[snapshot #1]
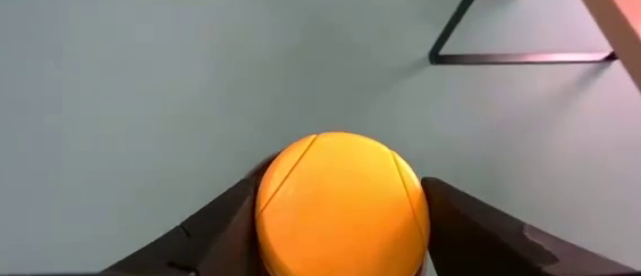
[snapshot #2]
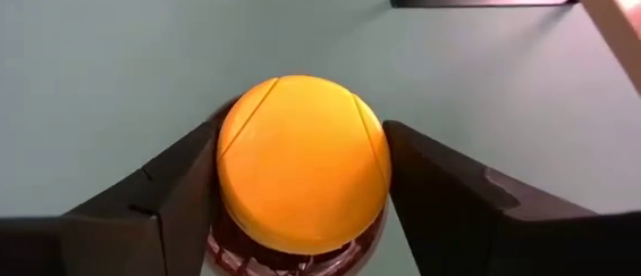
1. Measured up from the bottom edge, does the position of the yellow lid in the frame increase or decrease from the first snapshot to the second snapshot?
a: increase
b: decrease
a
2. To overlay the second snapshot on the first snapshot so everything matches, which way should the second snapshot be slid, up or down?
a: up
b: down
b
